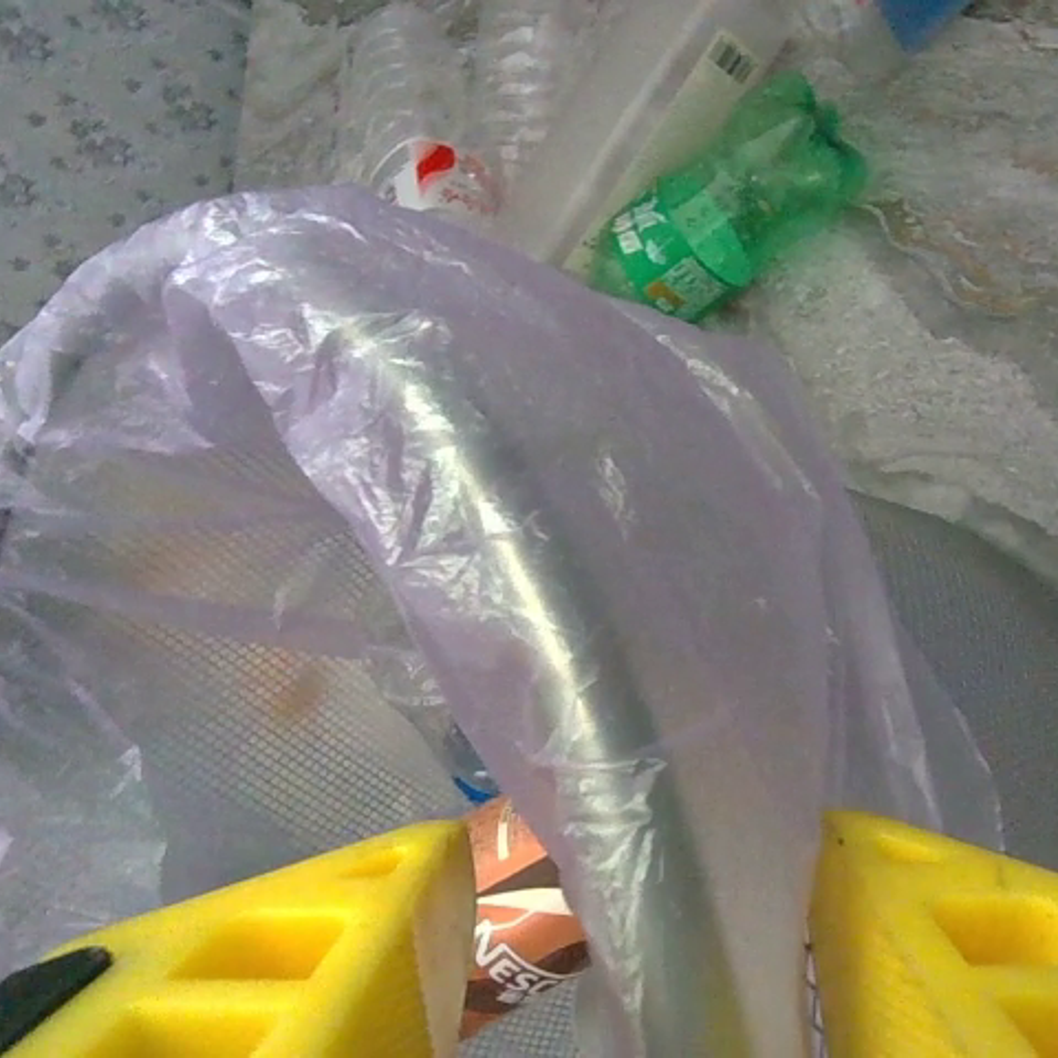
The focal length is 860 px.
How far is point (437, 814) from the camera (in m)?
0.319
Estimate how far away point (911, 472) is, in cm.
34.7
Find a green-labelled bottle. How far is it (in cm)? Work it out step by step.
Location: (781, 170)
Opposite edges: (687, 166), (771, 259)
Size in pixels = √((771 - 687)² + (259 - 166)²) = 125 px
True size ≈ 5.3 cm
Distance from the camera = focal length × true size / size in pixels = 860 × 5.3 / 125 = 36.5 cm
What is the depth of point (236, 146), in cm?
76.6
